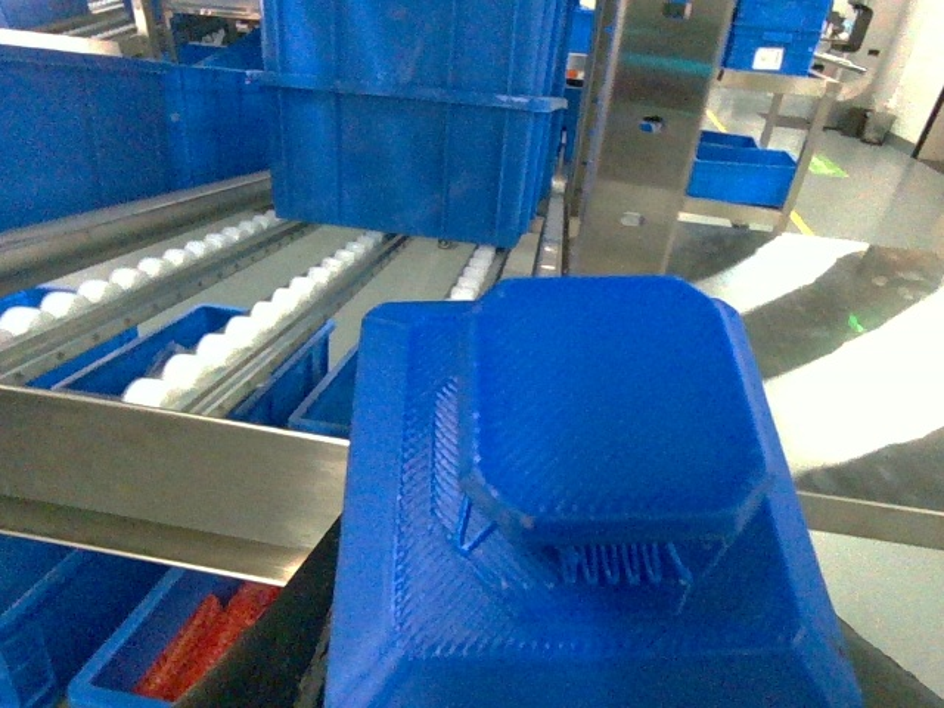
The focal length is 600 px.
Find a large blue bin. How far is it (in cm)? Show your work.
Position in the image: (415, 103)
Edge pixels: (278, 123), (549, 123)
Size in pixels = 549 - 278 = 271 px
True size ≈ 31.7 cm
Distance from the camera = focal length · true size / size in pixels = 600 · 31.7 / 271 = 70.2 cm
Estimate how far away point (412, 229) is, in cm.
72.5
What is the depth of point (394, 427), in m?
0.064
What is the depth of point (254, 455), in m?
0.276
